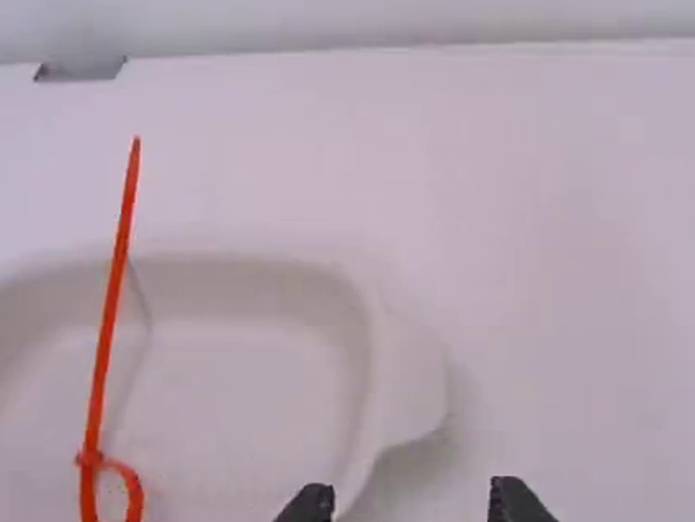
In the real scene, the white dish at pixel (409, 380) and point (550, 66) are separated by 12.8 in, point to point.
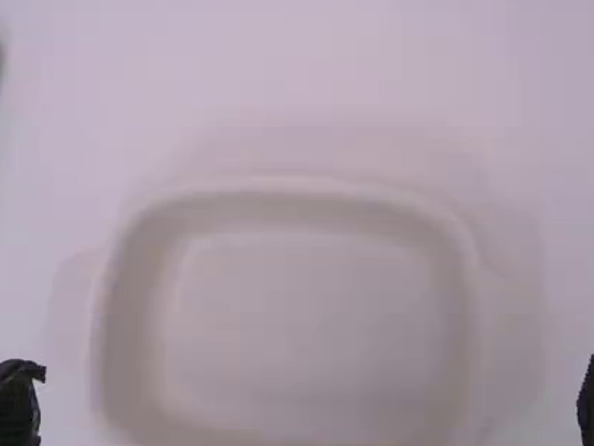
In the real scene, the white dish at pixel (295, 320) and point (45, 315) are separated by 5.9 in, point to point.
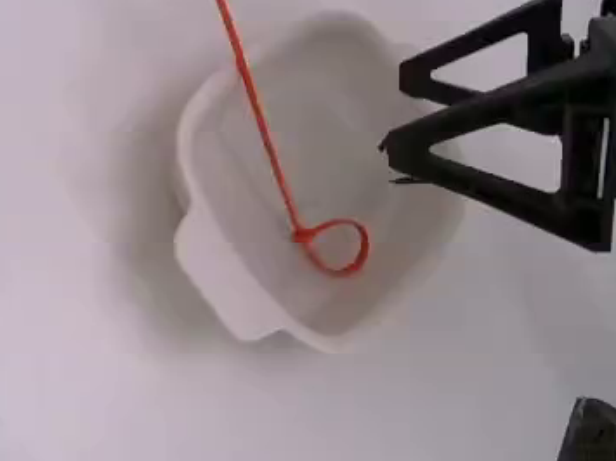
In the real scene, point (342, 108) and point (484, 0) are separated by 10.2 in, point to point.
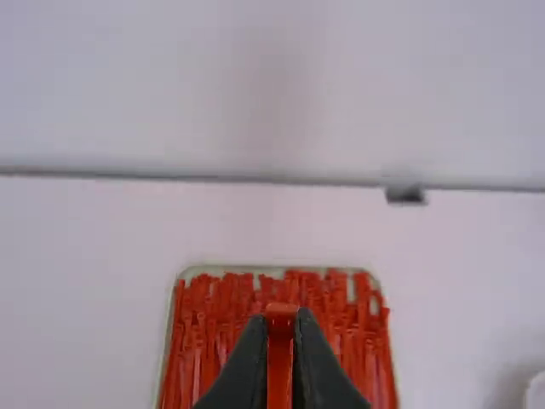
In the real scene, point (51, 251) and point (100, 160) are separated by 5.6 in, point to point.
